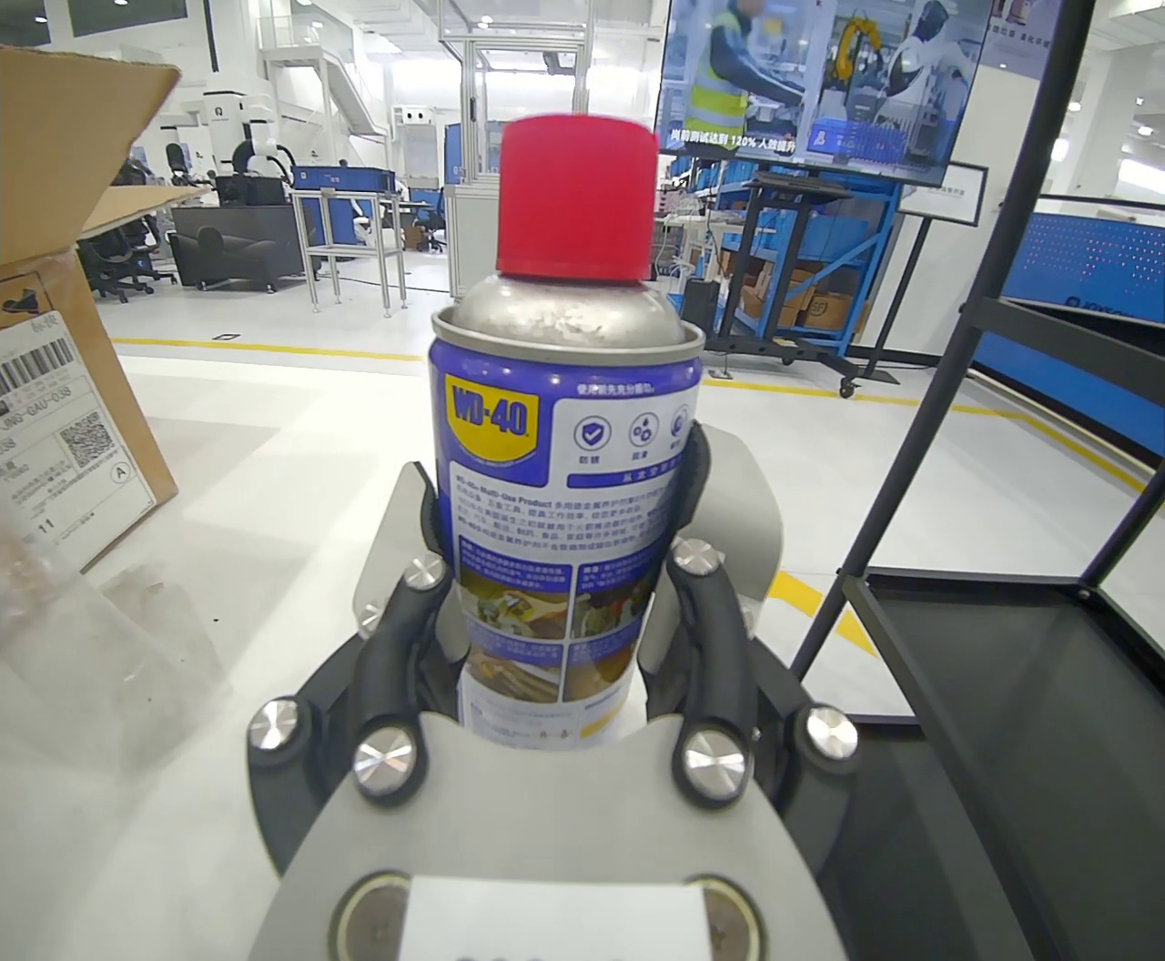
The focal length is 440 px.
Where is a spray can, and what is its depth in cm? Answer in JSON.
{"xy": [564, 371], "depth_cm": 7.6}
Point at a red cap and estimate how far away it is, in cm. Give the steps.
Pixel: (576, 211)
Endpoints: (501, 193), (654, 201)
Size in the image = sqrt((654 - 501)^2 + (201 - 193)^2) = 153 px
Physical size ≈ 2.9 cm
Depth = focal length * physical size / size in the image = 440 * 2.9 / 153 = 8.3 cm
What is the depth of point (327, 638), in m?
0.21
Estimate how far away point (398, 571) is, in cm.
8.7
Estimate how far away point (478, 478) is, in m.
0.09
